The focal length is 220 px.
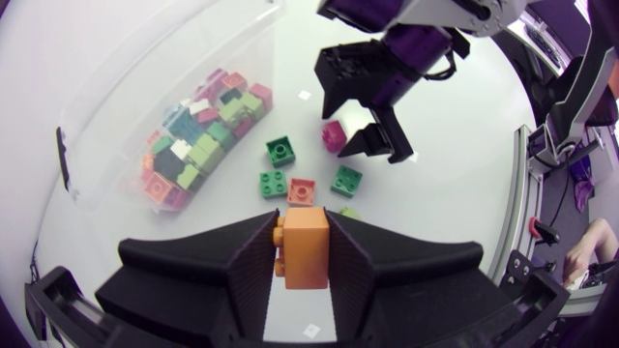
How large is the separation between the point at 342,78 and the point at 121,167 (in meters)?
0.189

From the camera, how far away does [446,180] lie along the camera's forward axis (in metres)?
0.282

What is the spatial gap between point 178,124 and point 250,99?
111 mm

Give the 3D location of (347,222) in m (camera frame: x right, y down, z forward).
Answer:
(0.018, 0.025, 0.081)

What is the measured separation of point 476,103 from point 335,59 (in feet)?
1.230

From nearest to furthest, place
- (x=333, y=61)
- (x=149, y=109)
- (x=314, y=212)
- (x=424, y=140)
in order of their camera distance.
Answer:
(x=314, y=212) → (x=149, y=109) → (x=333, y=61) → (x=424, y=140)

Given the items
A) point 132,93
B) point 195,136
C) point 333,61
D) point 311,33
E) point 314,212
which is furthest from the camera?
point 311,33

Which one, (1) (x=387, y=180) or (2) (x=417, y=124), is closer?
(1) (x=387, y=180)

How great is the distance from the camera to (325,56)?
0.567ft

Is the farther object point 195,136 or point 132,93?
point 132,93

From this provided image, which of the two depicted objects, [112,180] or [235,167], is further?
[235,167]

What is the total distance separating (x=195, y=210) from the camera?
279 mm

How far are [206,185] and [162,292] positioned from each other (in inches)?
10.95

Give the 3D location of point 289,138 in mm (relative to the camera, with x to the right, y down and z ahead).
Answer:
(-16, -27, 316)

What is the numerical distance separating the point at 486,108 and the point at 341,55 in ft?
1.292

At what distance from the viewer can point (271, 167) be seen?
0.300 meters

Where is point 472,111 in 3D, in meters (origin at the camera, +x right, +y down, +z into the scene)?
(0.340, -0.091, 0.329)

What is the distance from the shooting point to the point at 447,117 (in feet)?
1.066

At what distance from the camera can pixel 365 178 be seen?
0.949ft

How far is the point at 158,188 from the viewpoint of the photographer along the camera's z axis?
0.205 metres

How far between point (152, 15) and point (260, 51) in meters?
0.180

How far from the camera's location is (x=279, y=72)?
0.369m

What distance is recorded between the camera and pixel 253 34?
0.173 metres
